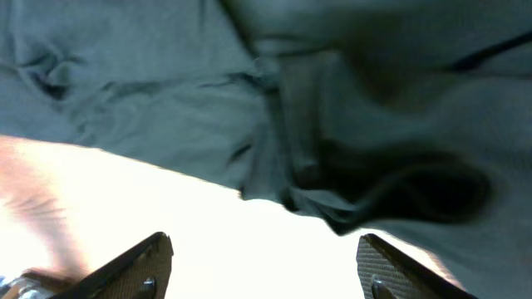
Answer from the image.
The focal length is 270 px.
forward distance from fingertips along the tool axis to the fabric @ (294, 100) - 6.7 cm
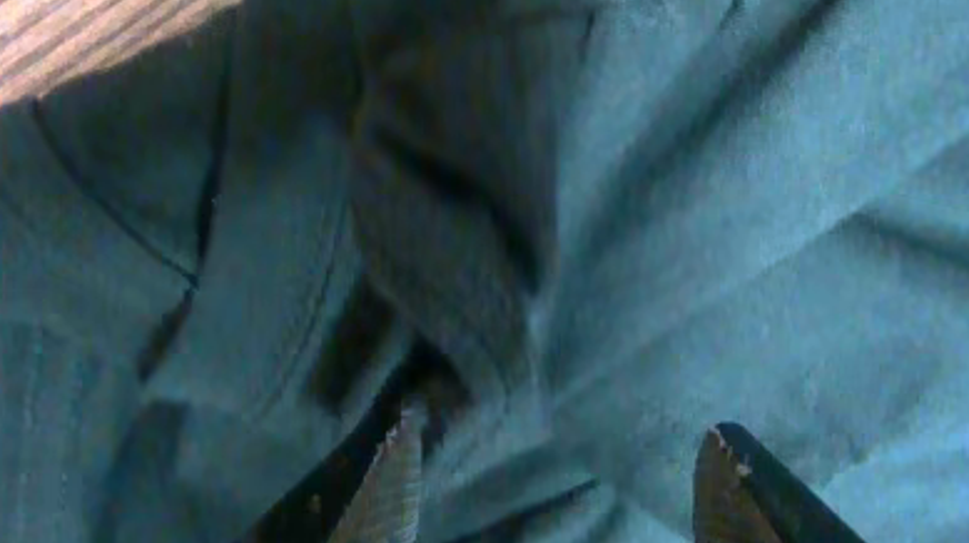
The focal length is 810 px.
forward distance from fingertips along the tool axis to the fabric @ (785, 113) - 6.4 cm
